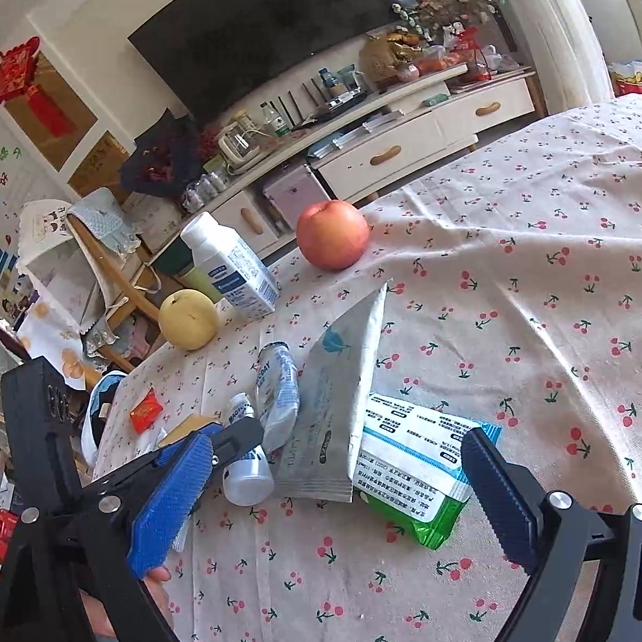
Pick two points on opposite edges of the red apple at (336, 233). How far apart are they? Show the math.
Real size ≈ 7.6 cm
Opposite edges: (299, 246), (367, 224)
Size in pixels = √((367 - 299)² + (246 - 224)²) = 71 px
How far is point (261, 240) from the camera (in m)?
1.403
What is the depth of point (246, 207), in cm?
128.2
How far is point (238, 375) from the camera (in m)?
0.330
